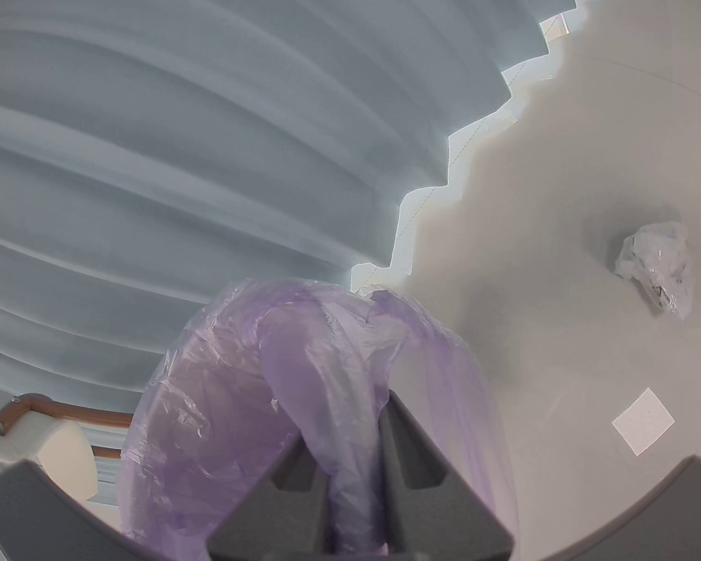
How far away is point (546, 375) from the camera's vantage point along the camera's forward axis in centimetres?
26.8

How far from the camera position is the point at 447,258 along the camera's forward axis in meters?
0.45

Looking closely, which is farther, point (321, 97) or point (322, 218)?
point (322, 218)

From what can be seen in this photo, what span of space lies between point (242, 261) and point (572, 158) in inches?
24.45

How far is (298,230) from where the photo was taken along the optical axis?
401mm

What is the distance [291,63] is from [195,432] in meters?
0.41

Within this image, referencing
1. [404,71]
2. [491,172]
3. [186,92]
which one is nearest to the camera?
[186,92]

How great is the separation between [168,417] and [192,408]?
0.068 feet

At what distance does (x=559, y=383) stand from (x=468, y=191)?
380mm

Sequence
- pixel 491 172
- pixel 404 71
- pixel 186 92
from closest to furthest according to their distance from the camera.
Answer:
pixel 186 92 < pixel 404 71 < pixel 491 172

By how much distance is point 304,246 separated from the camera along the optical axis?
503 mm

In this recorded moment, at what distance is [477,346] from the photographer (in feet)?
1.20

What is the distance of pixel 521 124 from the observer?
35.3 cm

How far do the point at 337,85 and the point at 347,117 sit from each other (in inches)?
2.45

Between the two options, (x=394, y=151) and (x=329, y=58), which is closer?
(x=329, y=58)

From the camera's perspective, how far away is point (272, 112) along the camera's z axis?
331 millimetres

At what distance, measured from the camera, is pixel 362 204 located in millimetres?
479

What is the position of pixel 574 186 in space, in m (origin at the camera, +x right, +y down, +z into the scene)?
(0.351, -0.147, 0.272)

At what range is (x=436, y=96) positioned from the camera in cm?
37.9

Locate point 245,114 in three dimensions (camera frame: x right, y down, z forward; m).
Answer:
(-0.170, -0.261, 0.319)

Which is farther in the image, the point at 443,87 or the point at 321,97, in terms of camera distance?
the point at 443,87

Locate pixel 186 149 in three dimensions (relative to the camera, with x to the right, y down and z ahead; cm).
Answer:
(-23.0, -17.9, 27.2)

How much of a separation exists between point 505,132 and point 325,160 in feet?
1.21
